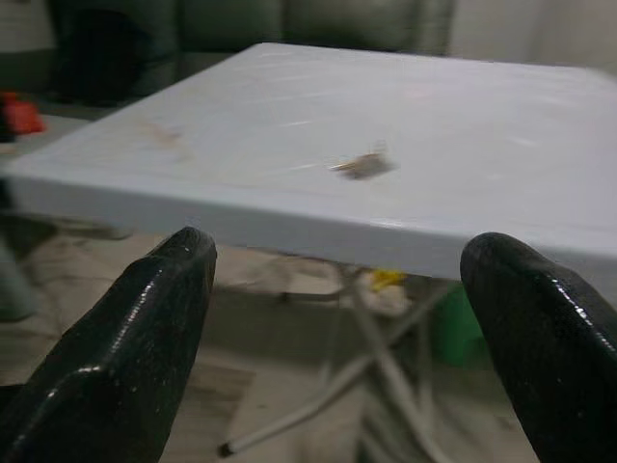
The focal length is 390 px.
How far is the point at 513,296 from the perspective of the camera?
77 mm

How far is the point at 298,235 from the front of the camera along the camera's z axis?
28.4 centimetres

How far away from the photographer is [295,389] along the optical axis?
0.91 metres

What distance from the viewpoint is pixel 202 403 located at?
2.873 ft

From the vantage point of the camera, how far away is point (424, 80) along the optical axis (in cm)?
72.2

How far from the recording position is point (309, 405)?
0.82 metres

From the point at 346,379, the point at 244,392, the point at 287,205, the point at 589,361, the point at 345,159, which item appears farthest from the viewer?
the point at 244,392

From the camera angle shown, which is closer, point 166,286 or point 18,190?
point 166,286

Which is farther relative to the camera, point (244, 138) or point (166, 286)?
point (244, 138)

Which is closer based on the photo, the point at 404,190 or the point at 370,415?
the point at 404,190

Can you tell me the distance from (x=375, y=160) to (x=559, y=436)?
30.4 centimetres

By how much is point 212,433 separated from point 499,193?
77.8 cm

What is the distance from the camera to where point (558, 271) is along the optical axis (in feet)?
0.24

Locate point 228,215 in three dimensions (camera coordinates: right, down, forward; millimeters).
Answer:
(-59, -8, 290)

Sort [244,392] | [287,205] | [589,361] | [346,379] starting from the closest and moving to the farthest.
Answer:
[589,361]
[287,205]
[346,379]
[244,392]

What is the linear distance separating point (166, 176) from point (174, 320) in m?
0.27

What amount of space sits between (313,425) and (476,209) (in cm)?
71.9

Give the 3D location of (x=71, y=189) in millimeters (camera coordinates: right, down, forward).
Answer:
(-187, -29, 310)

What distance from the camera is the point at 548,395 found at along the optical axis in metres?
0.07

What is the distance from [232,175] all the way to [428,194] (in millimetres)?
158

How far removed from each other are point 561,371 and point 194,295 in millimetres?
69

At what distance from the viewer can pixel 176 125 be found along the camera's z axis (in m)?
0.42

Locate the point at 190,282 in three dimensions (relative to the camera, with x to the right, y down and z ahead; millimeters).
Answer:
(-24, 11, 80)
